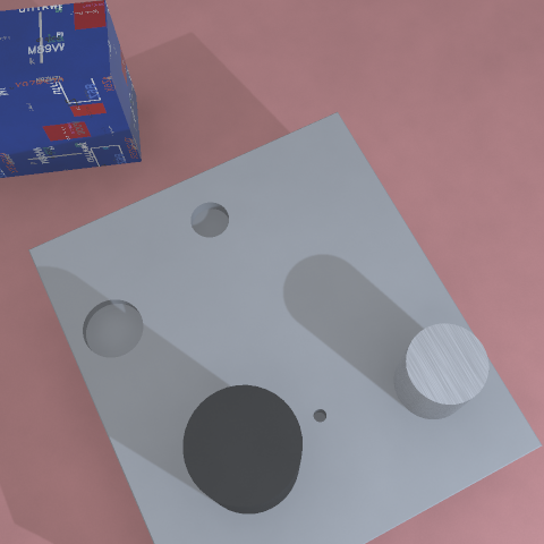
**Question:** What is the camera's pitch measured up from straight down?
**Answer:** 20 degrees

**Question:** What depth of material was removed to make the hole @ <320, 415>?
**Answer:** 0.9 cm

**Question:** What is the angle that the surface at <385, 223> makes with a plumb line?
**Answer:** 90 degrees

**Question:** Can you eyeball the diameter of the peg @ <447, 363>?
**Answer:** 3.6 cm

